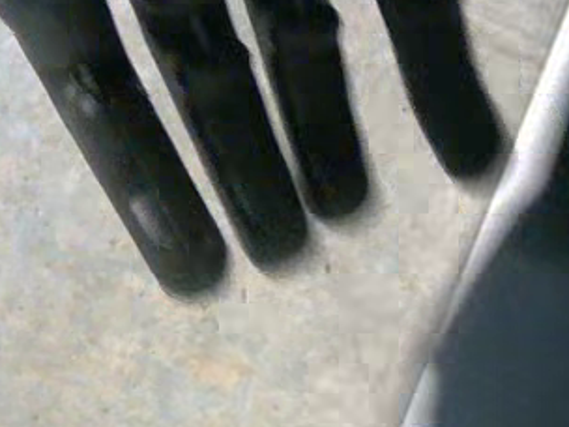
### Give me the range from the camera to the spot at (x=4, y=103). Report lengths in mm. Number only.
546

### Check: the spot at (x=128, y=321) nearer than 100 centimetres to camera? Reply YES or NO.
YES

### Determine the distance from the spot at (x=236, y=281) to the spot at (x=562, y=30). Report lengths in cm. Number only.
30.4

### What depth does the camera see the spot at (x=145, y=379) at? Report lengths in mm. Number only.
560

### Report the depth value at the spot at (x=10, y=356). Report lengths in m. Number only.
0.558

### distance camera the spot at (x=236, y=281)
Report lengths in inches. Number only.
21.9

